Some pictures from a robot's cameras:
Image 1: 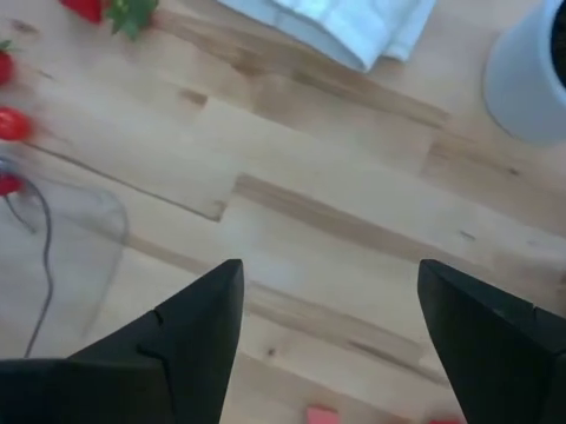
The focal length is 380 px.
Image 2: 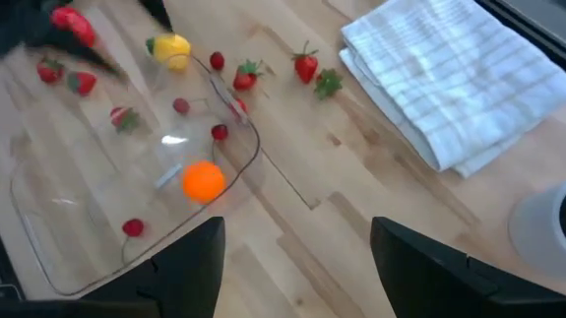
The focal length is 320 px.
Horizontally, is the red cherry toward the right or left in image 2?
left
